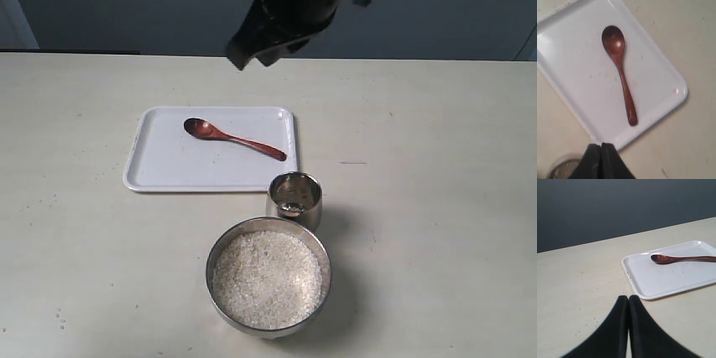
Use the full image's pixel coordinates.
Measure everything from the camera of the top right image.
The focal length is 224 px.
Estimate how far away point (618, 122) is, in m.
0.372
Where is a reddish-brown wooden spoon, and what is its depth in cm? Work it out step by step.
Position in the image: (621, 73)
Edge pixels: (609, 25), (634, 125)
Size in pixels = sqrt((634 - 609)^2 + (125 - 25)^2) = 103 px
Physical size: about 17.7 cm
Depth = focal length * physical size / size in pixels = 224 * 17.7 / 103 = 38.5 cm
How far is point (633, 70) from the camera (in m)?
0.392
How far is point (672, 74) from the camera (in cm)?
39.8
